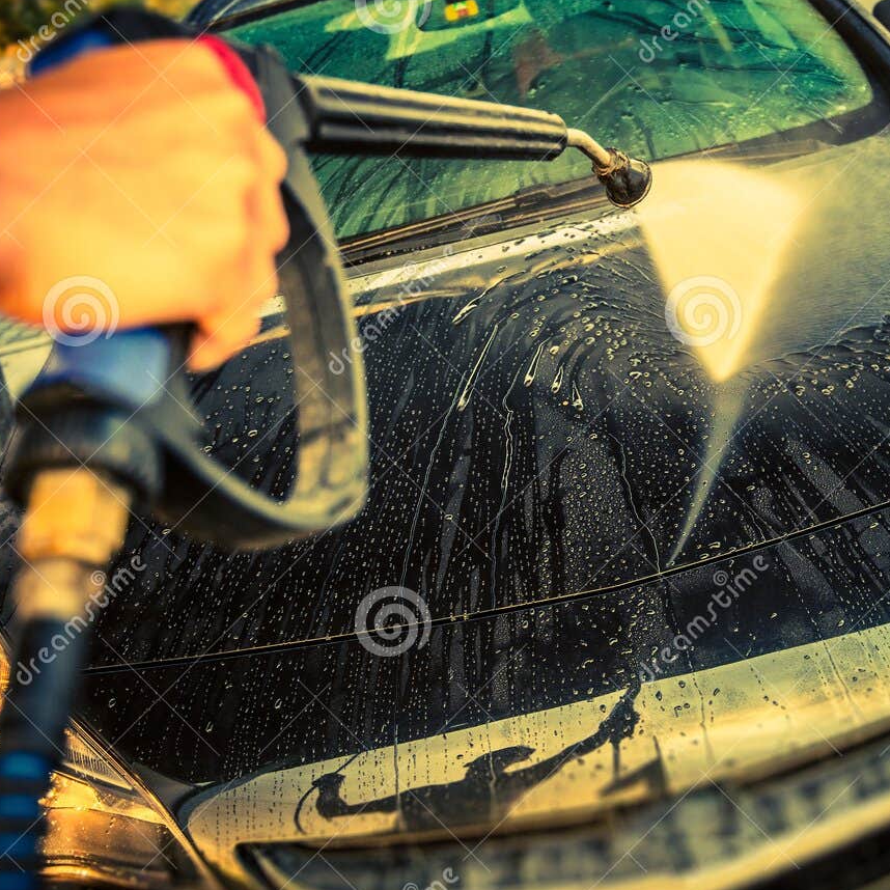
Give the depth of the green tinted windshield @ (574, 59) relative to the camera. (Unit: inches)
102.0
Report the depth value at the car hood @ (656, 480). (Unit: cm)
170.6
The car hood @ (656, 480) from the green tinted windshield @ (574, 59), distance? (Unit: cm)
121.0
